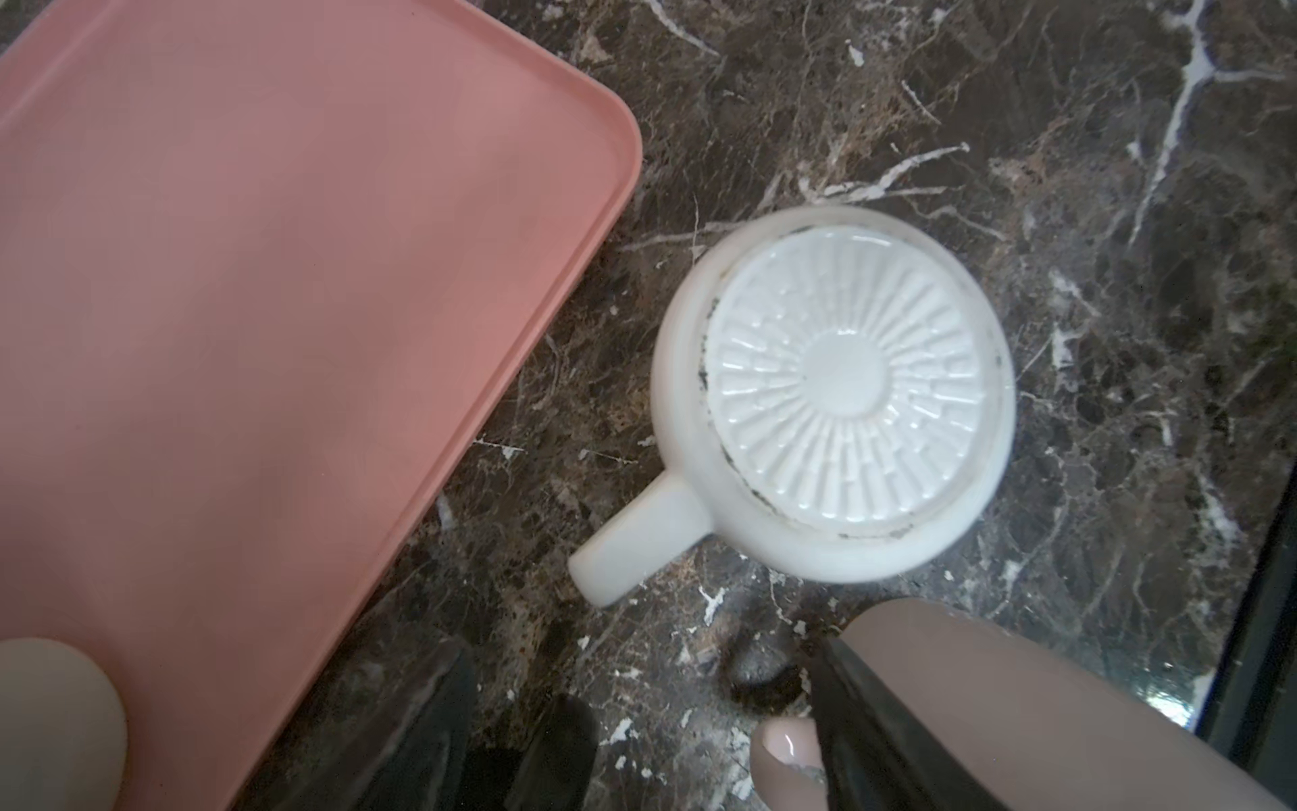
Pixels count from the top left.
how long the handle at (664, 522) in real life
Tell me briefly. It's 4 centimeters long.
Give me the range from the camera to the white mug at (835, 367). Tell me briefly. It's roughly 11 centimeters from the lens.
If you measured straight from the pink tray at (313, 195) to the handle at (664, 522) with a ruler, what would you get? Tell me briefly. It comes to 22 centimeters.
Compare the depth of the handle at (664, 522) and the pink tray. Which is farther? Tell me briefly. It's the pink tray.
